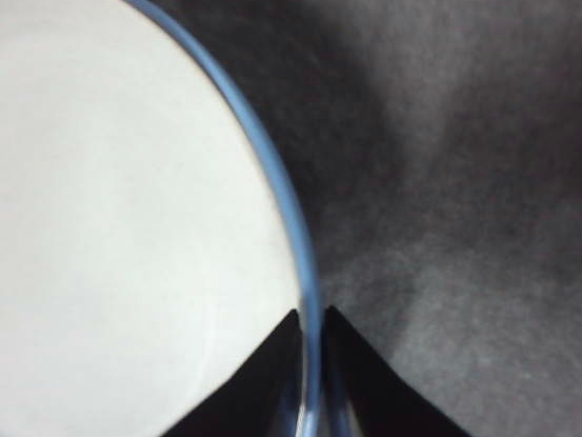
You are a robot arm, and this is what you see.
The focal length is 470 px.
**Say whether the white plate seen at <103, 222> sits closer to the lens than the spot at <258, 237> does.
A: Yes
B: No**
B

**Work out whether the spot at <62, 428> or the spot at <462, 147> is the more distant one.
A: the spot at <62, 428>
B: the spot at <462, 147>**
A

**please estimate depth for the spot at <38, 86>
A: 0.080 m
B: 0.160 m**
B

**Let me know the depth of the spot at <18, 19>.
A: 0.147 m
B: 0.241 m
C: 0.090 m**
A

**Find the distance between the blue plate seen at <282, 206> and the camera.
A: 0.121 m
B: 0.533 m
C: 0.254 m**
A

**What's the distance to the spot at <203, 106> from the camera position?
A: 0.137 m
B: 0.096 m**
A

